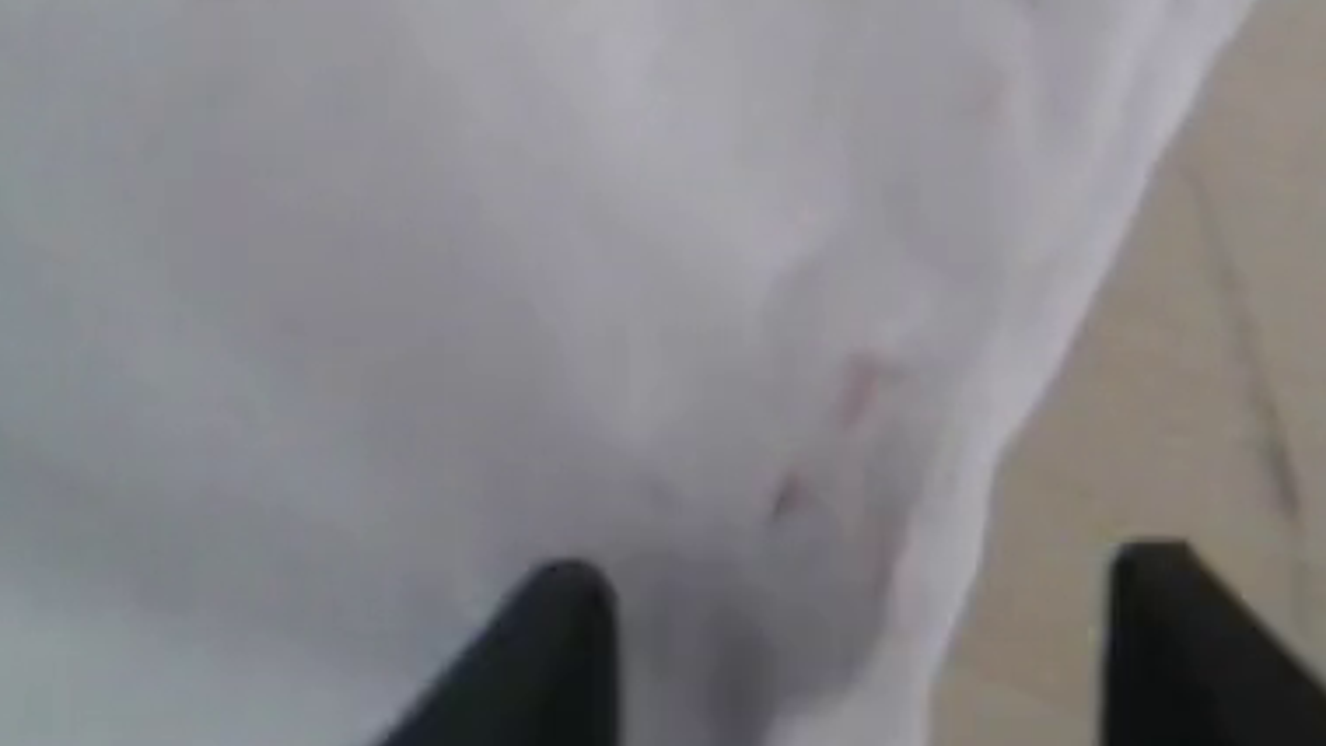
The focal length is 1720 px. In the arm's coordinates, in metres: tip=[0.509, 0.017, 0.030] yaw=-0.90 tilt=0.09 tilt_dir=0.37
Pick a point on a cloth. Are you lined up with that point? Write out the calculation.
Cloth: at (495, 8)
Where the gripper would land: (864, 532)
Gap right in the image ≈ -0.029 m
Gap up in the image ≈ 0.044 m
Image right, in the arm's axes = (cos(yaw), sin(yaw)) = (cos(-0.90), sin(-0.90)) = (0.622, -0.783)
Image up, in the arm's axes = (-sin(yaw), cos(yaw)) = (0.783, 0.622)
Move = gap right * image right + gap up * image up = -0.029 * (0.622, -0.783) + 0.044 * (0.783, 0.622) = (0.016, 0.050) m
Target = tip + move = (0.509, 0.017) + (0.016, 0.050) = (0.525, 0.067) m
Distance to move = sqrt(0.016^2 + 0.050^2) = 0.052 m
Lined up (within 0.02 m)? 0.052 >= 0.02, so no
